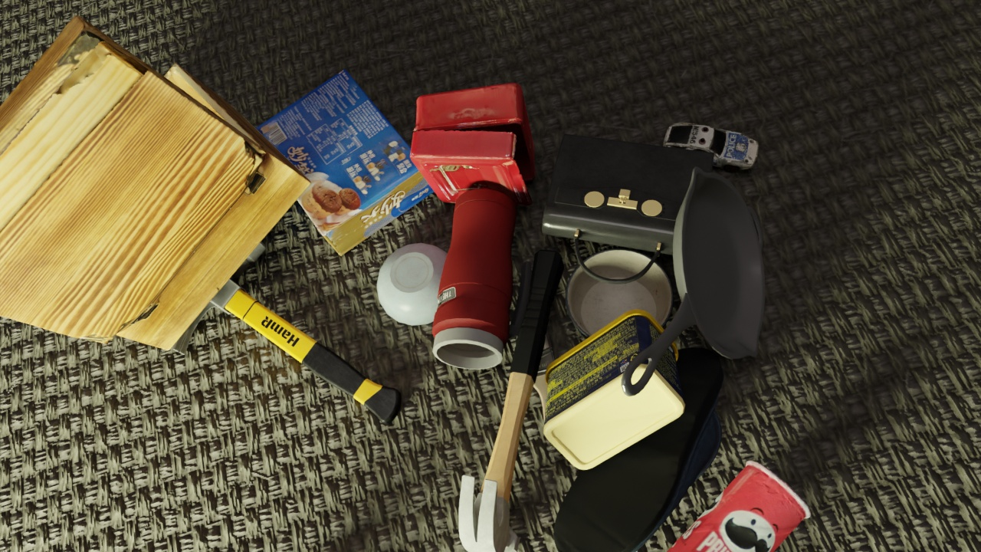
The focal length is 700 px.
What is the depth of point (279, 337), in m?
0.834
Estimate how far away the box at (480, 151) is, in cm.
83.4
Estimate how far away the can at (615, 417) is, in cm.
69.9
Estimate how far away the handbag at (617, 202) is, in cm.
78.9
